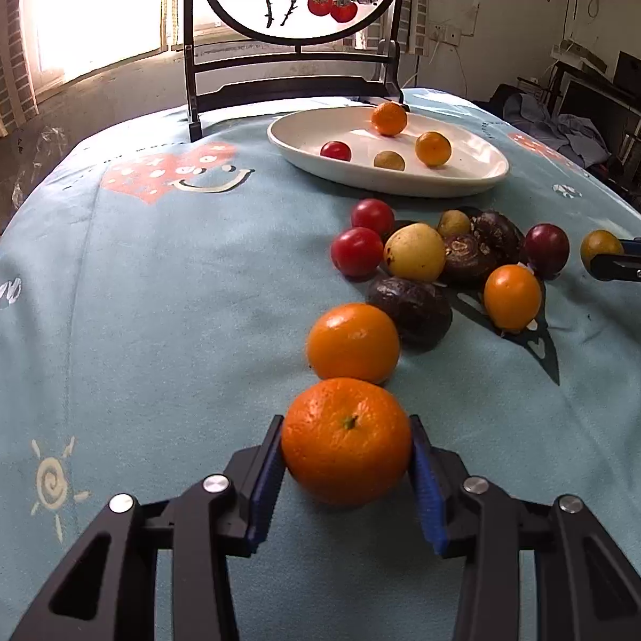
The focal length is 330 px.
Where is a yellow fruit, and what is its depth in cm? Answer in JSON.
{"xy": [414, 254], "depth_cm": 17.0}
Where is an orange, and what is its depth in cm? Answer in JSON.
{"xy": [346, 432], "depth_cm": 9.4}
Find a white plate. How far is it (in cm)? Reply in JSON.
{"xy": [476, 165], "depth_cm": 31.9}
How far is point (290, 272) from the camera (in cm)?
19.0
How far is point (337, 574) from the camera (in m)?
0.10
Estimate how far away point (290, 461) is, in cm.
9.5
